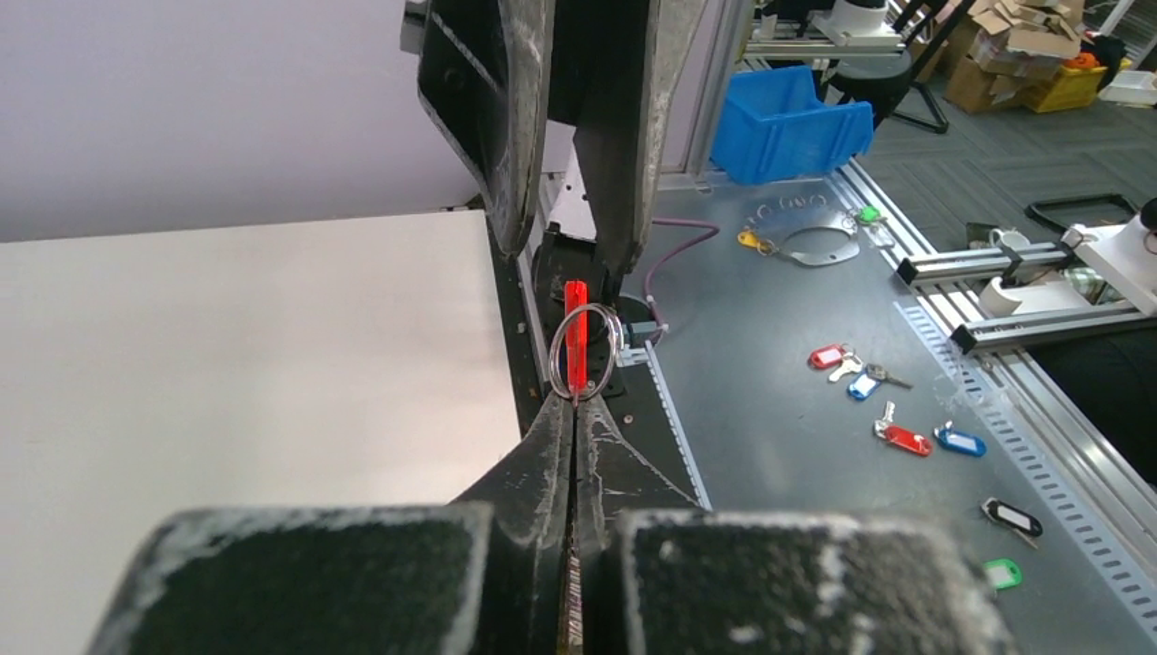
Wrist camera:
### Measure the yellow basket at x=1066, y=92 to the blue bin at x=785, y=137, straight line. Give it in m.
3.09

### Would the blue bin at x=785, y=137 go between two walls 0.5 meters apart? True or false?
true

